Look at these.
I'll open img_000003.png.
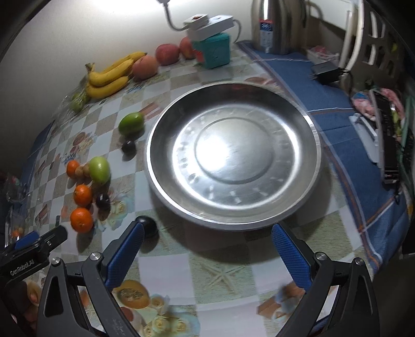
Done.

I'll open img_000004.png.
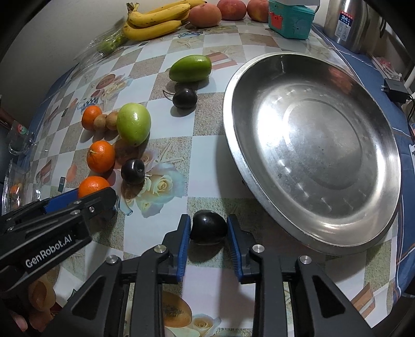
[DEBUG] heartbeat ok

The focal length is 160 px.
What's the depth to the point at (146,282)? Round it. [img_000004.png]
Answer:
I'd say 2 in.
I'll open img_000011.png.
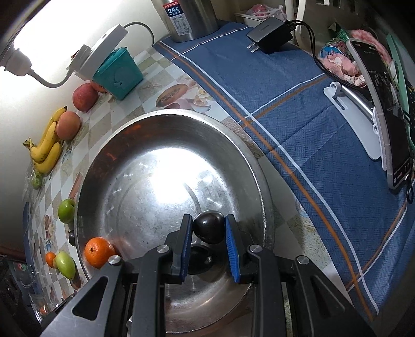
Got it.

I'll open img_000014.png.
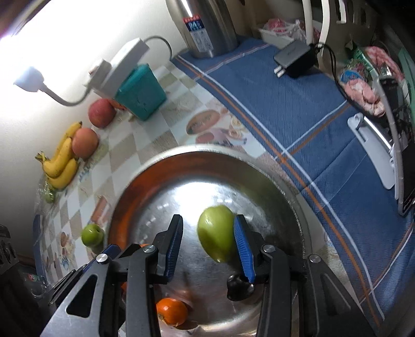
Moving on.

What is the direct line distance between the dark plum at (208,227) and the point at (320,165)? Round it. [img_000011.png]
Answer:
They're about 5 in apart.
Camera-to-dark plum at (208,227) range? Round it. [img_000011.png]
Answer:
Roughly 4 in.
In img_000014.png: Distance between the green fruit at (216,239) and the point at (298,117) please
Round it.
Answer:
Estimated: 7 in.
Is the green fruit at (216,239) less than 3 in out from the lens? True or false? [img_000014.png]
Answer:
false
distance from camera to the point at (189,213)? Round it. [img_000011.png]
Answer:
That's 6 in.
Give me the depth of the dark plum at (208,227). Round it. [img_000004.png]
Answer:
Somewhere near 4 in.
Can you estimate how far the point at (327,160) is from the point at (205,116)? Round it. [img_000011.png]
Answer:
Around 5 in, point to point.
